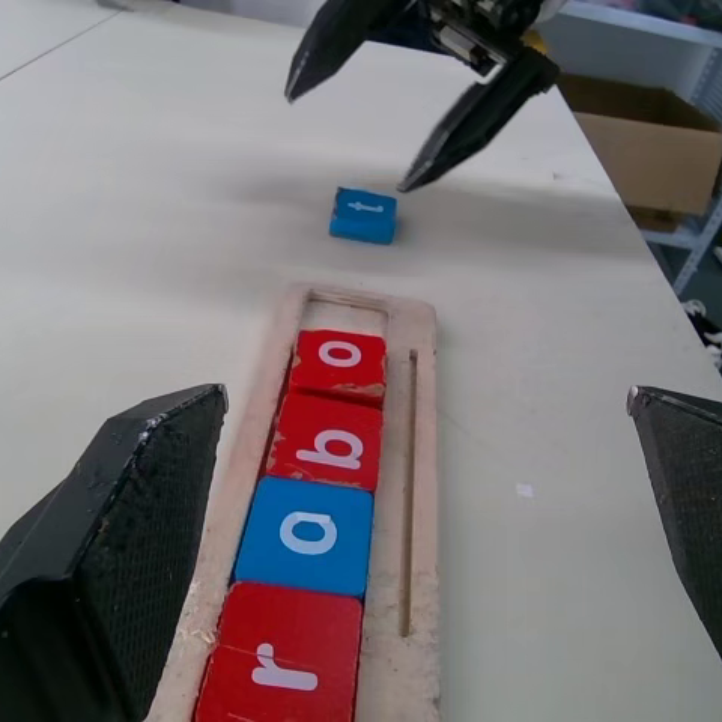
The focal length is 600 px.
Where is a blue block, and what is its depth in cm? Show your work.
Pixel: (306, 540)
Edge pixels: (245, 526), (369, 544)
Span in the image = √((369 − 245)² + (544 − 526)²) = 125 px
True span ≈ 3.3 cm
Distance = focal length × true span ÷ span in the image = 600 × 3.3 ÷ 125 = 15.8 cm
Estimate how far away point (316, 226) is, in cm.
28.6
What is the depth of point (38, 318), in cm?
20.3
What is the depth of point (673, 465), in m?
0.09
